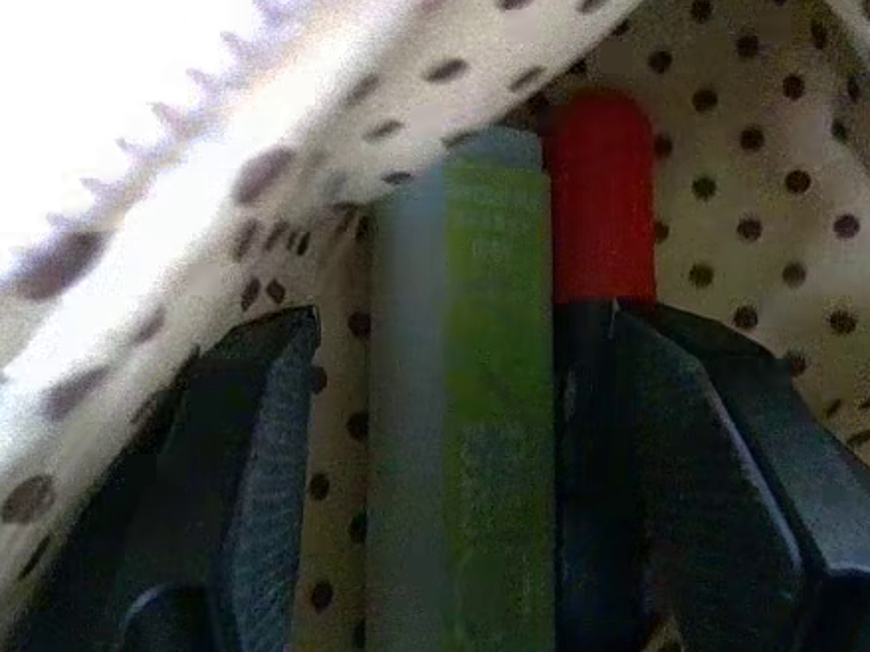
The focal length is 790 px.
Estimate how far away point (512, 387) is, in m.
0.11
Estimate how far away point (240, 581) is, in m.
0.06
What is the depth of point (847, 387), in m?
0.12
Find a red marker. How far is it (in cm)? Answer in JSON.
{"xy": [599, 213], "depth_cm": 11.6}
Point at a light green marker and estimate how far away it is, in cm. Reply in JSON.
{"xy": [462, 421], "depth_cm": 10.2}
